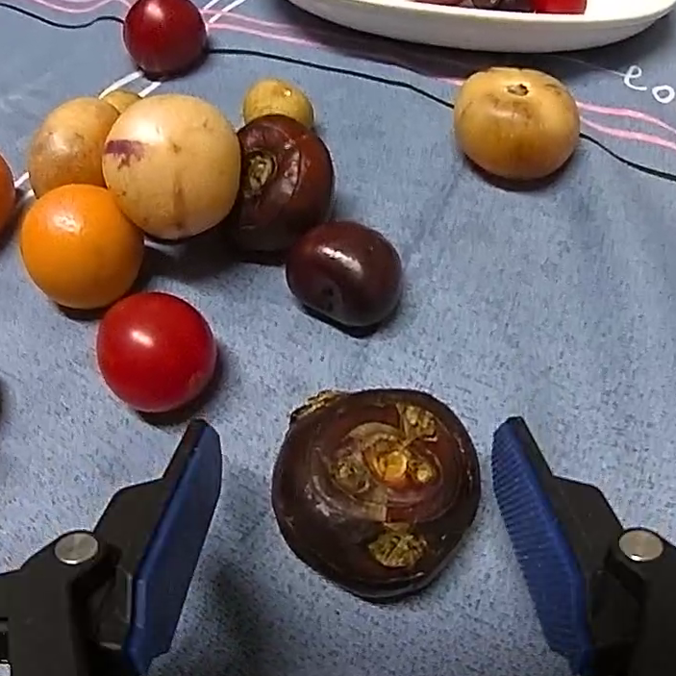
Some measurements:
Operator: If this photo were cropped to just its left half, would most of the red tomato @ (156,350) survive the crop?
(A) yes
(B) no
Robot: A
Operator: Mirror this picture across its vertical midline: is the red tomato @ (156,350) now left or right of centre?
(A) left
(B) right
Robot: B
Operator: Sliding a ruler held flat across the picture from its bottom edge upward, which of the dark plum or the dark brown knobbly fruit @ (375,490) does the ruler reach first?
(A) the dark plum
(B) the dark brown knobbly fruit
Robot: B
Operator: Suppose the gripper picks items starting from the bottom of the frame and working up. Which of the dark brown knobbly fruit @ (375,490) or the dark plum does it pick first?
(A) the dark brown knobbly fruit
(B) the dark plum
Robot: A
